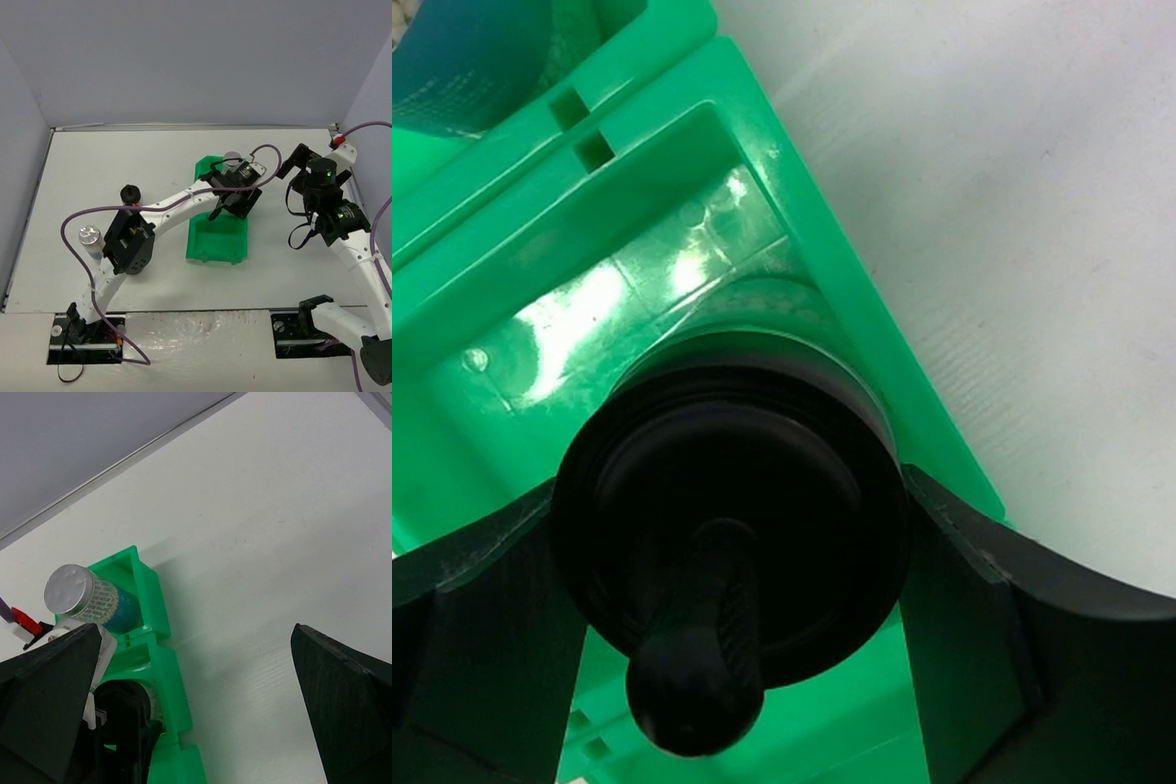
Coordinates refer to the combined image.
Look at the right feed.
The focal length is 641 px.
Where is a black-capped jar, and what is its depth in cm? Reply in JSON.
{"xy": [732, 508], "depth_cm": 10.1}
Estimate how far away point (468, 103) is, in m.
0.141
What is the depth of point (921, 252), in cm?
20.4
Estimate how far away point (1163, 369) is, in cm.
20.9
